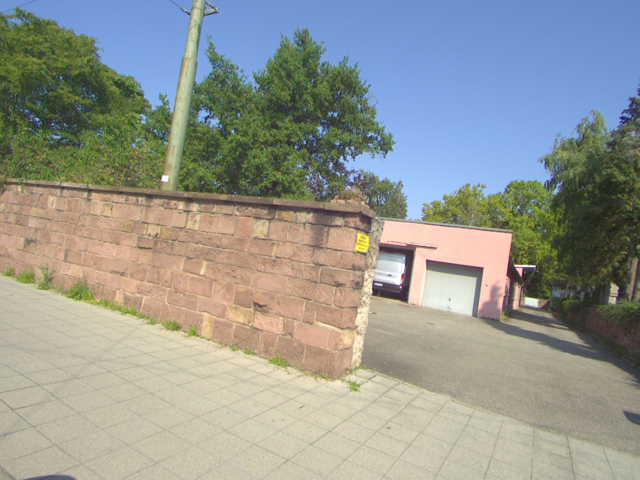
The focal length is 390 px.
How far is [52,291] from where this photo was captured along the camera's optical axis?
7258 millimetres

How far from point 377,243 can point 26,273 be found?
23.0ft

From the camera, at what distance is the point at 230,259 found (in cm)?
542

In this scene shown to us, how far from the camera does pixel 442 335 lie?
10.1 metres

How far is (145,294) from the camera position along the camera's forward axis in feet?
20.4

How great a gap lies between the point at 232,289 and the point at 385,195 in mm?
55895

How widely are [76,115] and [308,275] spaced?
2536 cm

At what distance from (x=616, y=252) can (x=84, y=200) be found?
77.6ft

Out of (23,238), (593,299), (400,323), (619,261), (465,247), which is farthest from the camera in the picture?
(593,299)

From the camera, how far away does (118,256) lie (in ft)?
21.8

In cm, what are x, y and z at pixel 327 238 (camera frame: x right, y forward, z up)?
(9, 470, 2)

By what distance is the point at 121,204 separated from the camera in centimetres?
678

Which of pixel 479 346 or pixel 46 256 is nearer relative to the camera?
pixel 46 256

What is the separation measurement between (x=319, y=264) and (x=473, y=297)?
16.0 meters

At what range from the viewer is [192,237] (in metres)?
5.80

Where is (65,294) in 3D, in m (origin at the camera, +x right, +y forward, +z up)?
(-4.45, 7.09, -0.93)

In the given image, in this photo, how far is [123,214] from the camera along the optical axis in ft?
22.0

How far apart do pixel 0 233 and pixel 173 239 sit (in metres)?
5.44

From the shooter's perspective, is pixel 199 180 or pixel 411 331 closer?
pixel 411 331

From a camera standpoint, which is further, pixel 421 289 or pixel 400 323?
pixel 421 289

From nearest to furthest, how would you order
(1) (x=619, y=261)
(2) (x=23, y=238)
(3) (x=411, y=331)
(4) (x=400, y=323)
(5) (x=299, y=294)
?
(5) (x=299, y=294)
(2) (x=23, y=238)
(3) (x=411, y=331)
(4) (x=400, y=323)
(1) (x=619, y=261)

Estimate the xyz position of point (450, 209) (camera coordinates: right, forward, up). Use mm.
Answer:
(26525, 79137, 5895)

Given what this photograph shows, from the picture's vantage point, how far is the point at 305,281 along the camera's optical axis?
4.79 m
